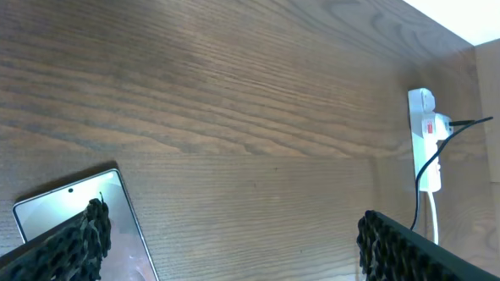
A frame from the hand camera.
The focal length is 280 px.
[INFO] the phone approach-axis distance ahead of gripper: 89 mm.
[INFO] L/R of the phone w.r.t. gripper: Left.
